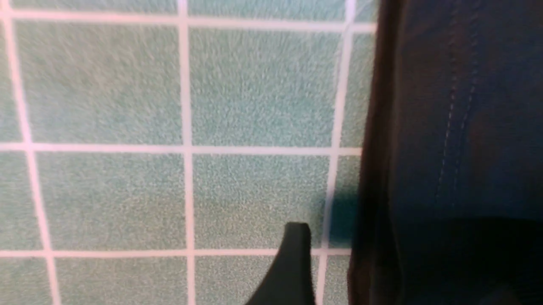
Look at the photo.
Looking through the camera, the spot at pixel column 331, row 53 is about 0.11 metres away.
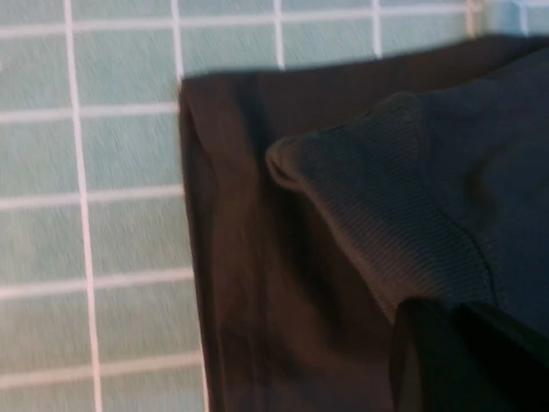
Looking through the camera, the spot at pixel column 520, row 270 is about 0.23 metres away.
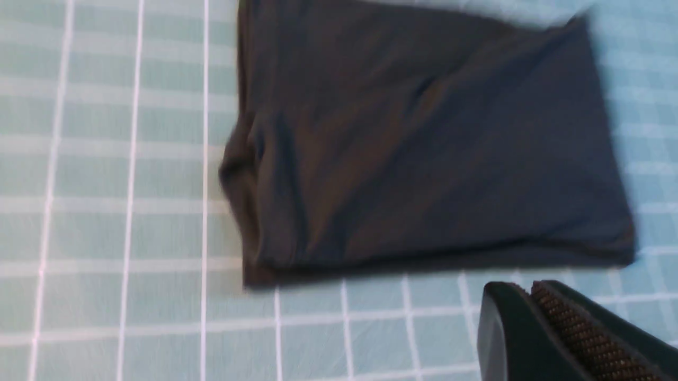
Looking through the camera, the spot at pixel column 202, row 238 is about 0.33 metres away.
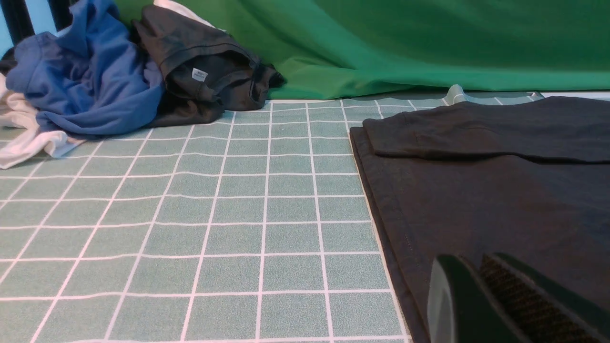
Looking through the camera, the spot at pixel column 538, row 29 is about 0.60 metres away.
